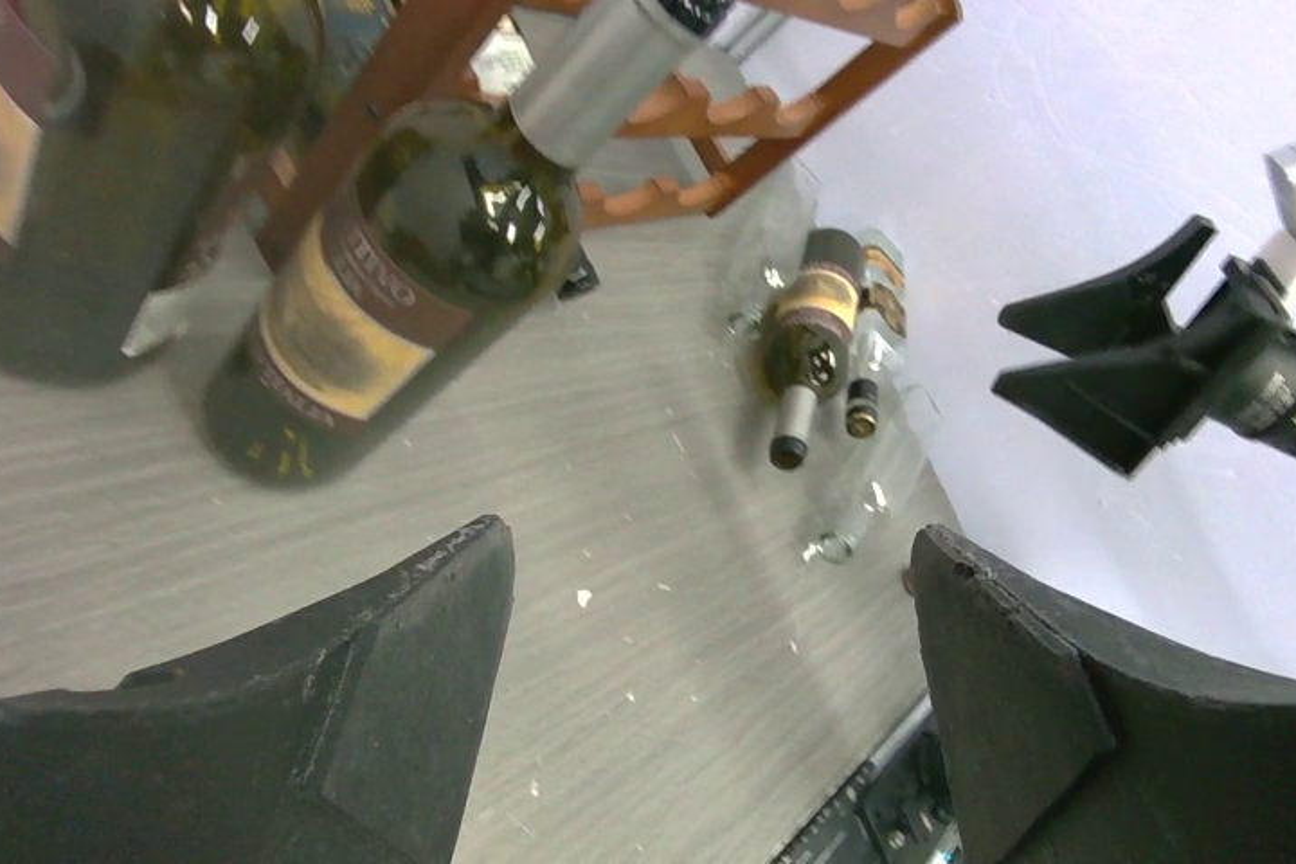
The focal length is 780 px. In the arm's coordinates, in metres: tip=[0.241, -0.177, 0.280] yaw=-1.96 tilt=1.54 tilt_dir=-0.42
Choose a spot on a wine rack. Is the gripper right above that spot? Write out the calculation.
Wine rack: at (443, 40)
Spot straight below the gripper: (256, 780)
Gap right in the image: about -0.067 m, ignoring height (the point only appears right of the landing spot because of the viewpoint)
Gap up in the image: about 0.217 m
Image right, in the arm's axes = (cos(yaw), sin(yaw)) = (cos(-1.96), sin(-1.96)) = (-0.379, -0.925)
Image up, in the arm's axes = (-sin(yaw), cos(yaw)) = (0.925, -0.379)
Move = gap right * image right + gap up * image up = -0.067 * (-0.379, -0.925) + 0.217 * (0.925, -0.379) = (0.226, -0.020) m
Goal = tip + move = (0.241, -0.177) + (0.226, -0.020) = (0.467, -0.197) m
Distance to move = sqrt(0.226^2 + (-0.020)^2) = 0.227 m
Lined up (within 0.02 m)? 0.227 >= 0.02, so no
